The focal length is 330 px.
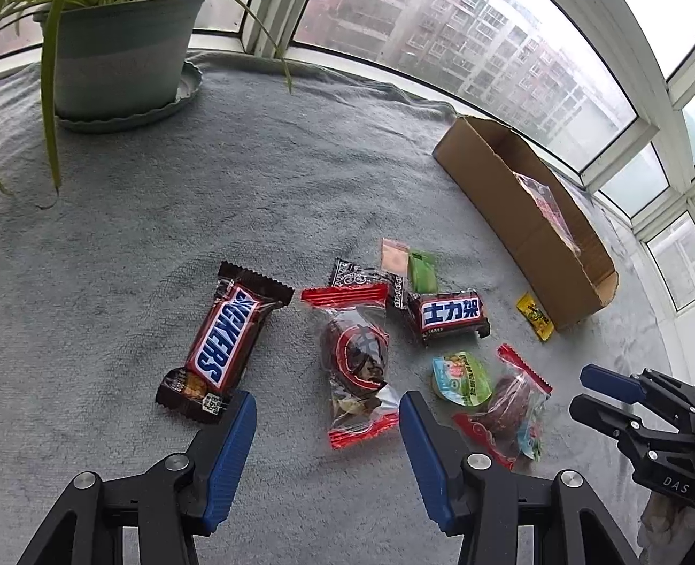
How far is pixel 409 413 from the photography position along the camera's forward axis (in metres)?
0.10

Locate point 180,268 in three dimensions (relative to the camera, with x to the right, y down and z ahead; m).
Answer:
(-0.092, -0.009, 0.165)

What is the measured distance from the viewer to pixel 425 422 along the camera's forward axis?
0.09 m

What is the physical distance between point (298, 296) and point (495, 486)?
150 millimetres

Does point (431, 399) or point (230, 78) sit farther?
point (230, 78)

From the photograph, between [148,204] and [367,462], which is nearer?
[367,462]

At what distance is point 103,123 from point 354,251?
223mm

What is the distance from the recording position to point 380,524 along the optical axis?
0.14 m

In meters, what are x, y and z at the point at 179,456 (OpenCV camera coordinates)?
(-0.045, 0.046, 0.071)

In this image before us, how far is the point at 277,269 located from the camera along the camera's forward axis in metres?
0.20

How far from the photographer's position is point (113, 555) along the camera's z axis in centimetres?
4.2

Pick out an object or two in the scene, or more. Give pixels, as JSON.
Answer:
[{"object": "red-edged clear packet", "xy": [358, 370]}]

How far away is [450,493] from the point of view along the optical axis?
2.53 inches

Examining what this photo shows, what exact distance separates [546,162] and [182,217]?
2.517 ft

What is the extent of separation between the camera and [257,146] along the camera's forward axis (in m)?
0.25

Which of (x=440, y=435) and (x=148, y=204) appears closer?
(x=440, y=435)

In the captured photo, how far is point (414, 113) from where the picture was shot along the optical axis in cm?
41.8

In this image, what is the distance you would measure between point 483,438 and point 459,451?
4.76 inches
